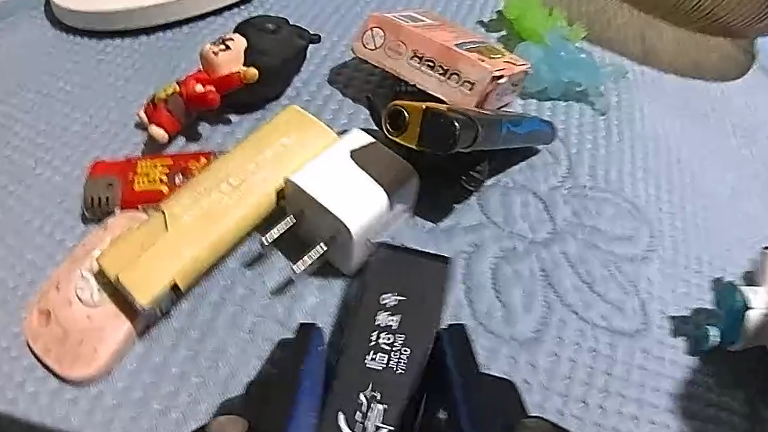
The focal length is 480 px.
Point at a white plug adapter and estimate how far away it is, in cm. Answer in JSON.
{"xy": [355, 191], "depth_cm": 12.6}
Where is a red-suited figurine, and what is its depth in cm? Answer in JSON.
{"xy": [250, 64], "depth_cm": 16.0}
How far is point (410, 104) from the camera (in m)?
0.117
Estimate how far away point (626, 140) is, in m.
0.191
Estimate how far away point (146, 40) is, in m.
0.200
